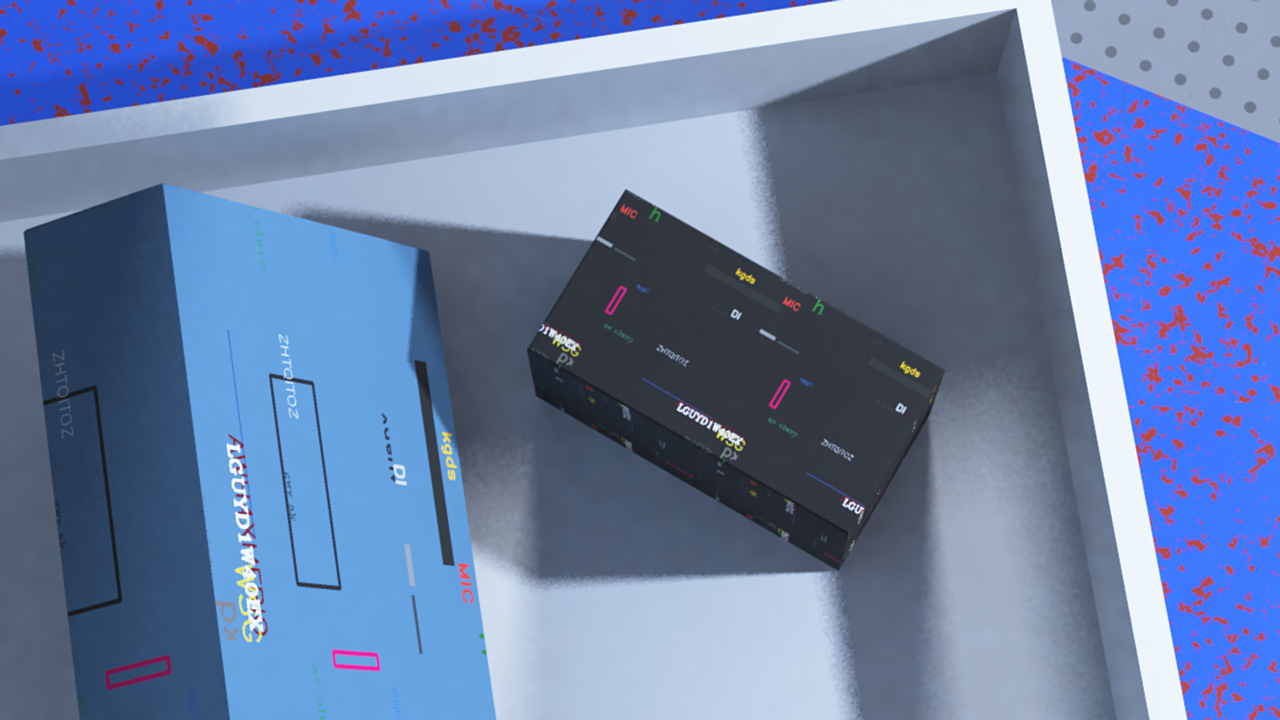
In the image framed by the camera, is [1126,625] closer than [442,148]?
Yes

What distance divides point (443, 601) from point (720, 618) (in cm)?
10.4

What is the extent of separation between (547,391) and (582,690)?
0.341 feet

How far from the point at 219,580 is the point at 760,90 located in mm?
289

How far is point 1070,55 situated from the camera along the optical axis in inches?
79.65

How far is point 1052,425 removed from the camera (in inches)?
46.34

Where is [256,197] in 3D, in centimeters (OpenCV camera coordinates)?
(-13.7, -5.8, 119.9)

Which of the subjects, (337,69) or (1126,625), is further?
(337,69)

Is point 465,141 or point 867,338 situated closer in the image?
point 867,338

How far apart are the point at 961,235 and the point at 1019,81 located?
0.066 meters

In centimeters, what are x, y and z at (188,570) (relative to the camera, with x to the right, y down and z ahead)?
(-13.7, 6.4, 101.7)

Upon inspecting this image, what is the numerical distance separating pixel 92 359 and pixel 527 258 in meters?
0.200

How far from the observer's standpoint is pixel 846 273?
3.905 ft

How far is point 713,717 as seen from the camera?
1.156 metres

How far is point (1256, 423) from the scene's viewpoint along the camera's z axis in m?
1.179

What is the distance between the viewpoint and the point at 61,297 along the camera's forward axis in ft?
3.461

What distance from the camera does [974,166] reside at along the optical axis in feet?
3.932

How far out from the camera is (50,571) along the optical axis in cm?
117.0

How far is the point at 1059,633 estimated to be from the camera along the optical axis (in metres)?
1.161

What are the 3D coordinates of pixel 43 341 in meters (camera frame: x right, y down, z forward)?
(-0.188, -0.006, 1.057)

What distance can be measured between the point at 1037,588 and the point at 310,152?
0.968 feet
